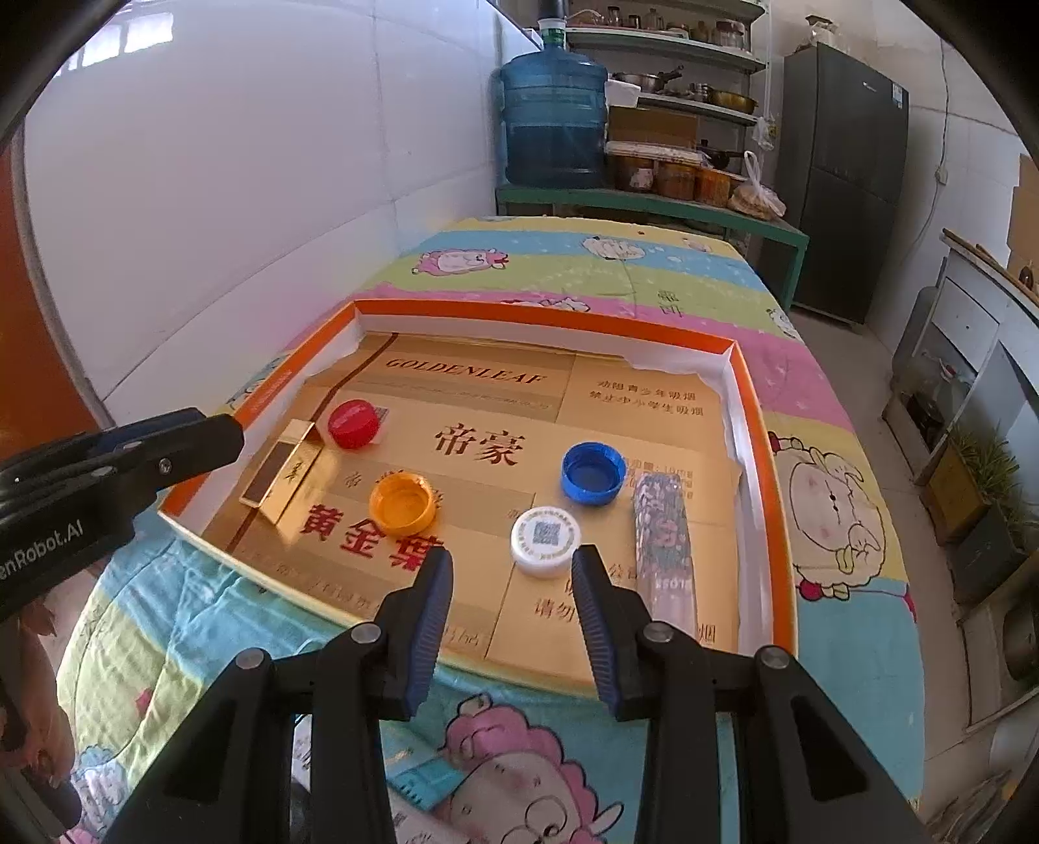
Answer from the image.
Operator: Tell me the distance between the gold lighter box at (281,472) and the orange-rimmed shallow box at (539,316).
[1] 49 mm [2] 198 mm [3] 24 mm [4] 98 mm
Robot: [2]
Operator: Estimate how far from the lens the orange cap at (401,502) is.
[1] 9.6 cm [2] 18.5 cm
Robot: [2]
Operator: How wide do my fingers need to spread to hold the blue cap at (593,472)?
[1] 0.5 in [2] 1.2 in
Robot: [2]
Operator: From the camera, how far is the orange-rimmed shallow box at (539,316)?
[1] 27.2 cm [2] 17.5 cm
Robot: [1]
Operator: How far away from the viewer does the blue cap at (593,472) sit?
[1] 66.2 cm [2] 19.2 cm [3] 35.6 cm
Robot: [2]
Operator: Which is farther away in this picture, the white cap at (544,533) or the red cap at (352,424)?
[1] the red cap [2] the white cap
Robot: [1]
